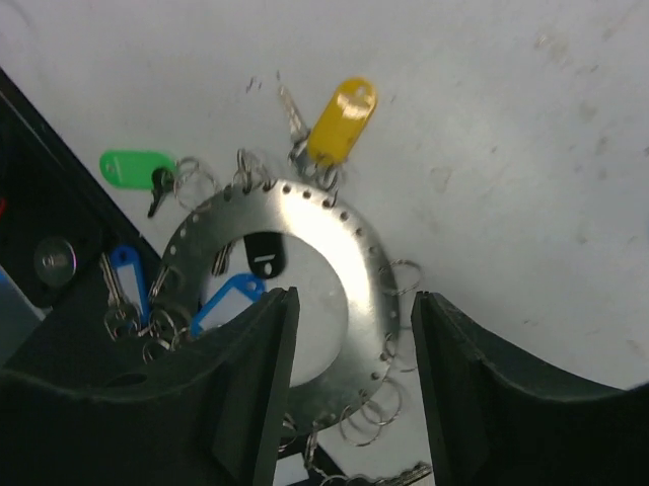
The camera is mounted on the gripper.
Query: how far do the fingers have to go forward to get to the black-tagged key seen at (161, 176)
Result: About 4.3 inches along the axis.
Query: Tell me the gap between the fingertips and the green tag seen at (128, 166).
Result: My estimate: 7.2 inches.
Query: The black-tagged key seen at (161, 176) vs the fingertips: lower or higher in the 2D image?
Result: In the 2D image, the black-tagged key seen at (161, 176) appears higher than the fingertips.
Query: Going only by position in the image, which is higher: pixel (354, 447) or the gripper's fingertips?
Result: In the image, the gripper's fingertips appear higher than pixel (354, 447).
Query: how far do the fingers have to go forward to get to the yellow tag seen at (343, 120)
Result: 4.3 inches in the pointing direction.
